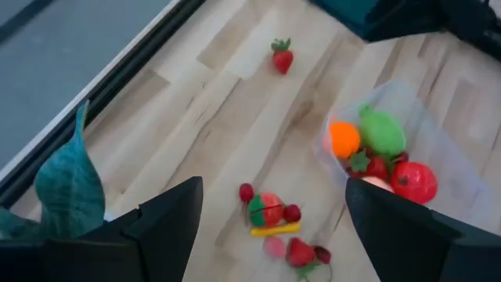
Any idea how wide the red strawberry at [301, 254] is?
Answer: 0.034 metres
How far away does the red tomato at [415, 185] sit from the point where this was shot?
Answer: 0.330 metres
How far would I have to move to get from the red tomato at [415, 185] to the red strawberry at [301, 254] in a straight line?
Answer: 0.175 metres
